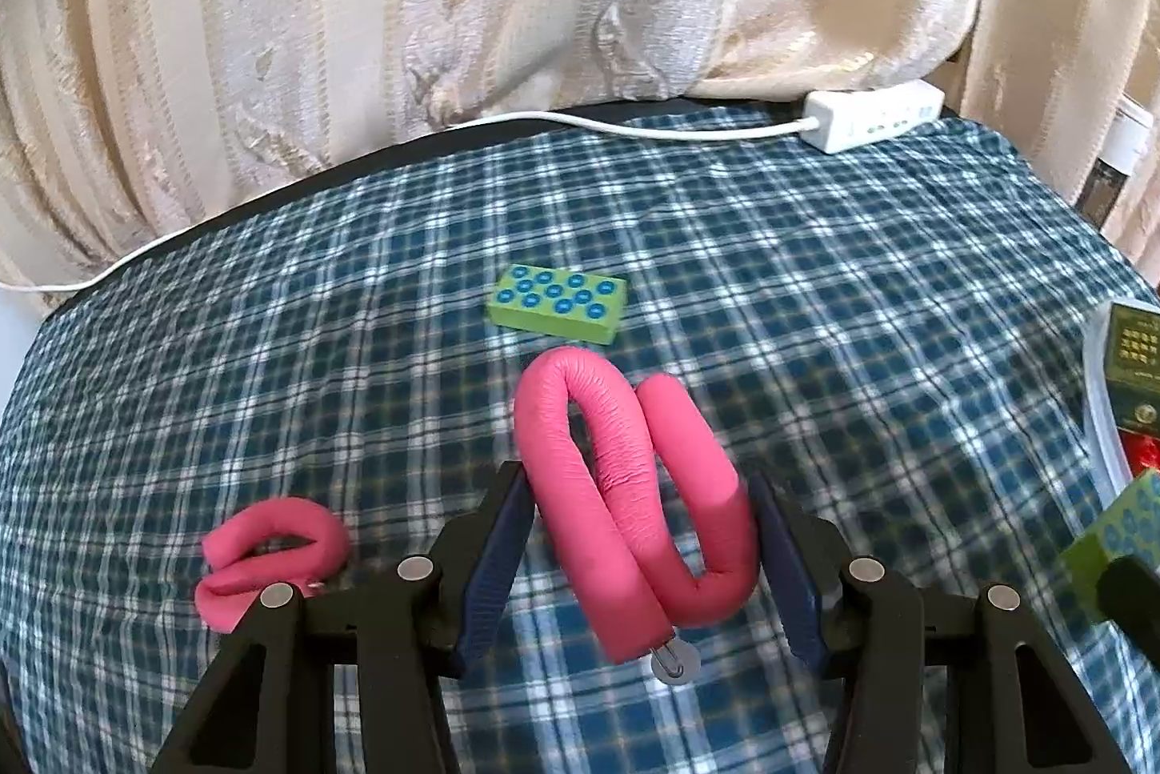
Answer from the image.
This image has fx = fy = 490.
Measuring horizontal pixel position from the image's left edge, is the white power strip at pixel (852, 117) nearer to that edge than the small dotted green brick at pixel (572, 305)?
no
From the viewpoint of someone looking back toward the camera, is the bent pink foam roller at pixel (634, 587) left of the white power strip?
no
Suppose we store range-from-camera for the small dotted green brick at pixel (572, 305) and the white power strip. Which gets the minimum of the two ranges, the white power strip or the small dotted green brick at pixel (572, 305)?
the small dotted green brick
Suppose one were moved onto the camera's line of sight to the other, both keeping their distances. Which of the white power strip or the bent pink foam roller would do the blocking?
the bent pink foam roller
